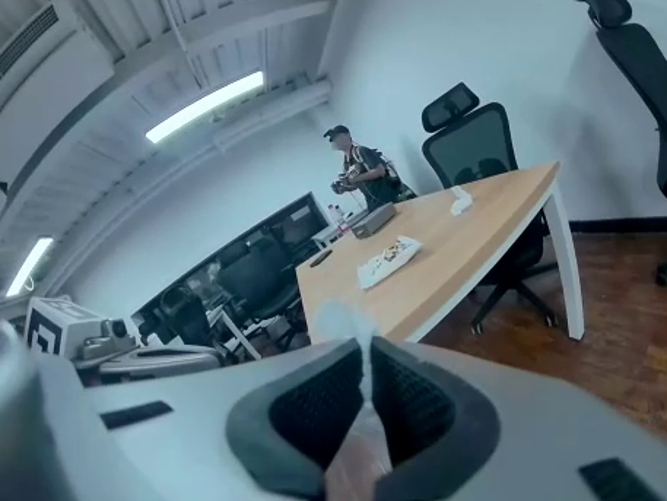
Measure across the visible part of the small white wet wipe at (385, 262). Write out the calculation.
Real size ≈ 17.5 cm
Opposite edges: (359, 283), (415, 240)
Size in the image = √((415 − 359)² + (283 − 240)²) = 71 px
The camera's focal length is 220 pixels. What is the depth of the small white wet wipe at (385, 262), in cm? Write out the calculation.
Distance = focal length × real size / size in the image = 220 × 17.5 / 71 = 54.2 cm
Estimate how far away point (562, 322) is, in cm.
78.2
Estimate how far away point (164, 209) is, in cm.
247.3
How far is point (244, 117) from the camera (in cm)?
233.3
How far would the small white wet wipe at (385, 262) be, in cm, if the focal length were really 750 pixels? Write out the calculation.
Distance = focal length × real size / size in the image = 750 × 17.5 / 71 = 184.9 cm
